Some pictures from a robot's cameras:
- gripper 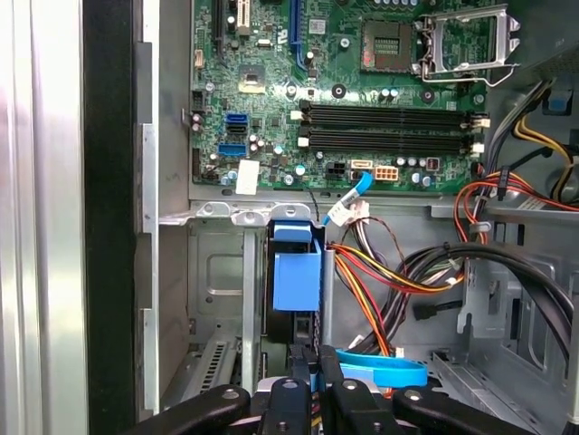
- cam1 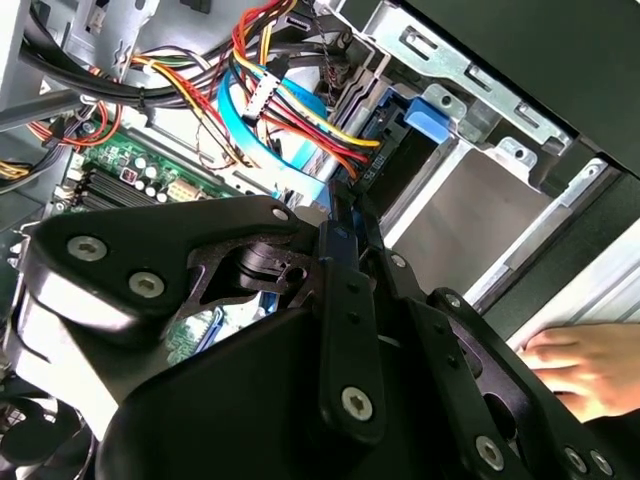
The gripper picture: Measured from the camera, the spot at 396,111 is 29.1 centimetres away.
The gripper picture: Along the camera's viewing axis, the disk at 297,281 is 16.1 centimetres out.
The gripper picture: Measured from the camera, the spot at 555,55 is 23.9 centimetres away.
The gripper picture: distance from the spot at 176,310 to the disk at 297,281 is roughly 14.4 centimetres
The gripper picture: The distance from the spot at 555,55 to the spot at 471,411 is 25.3 centimetres.
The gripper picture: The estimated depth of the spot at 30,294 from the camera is 31.6 centimetres.
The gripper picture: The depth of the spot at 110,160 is 13.9 centimetres.
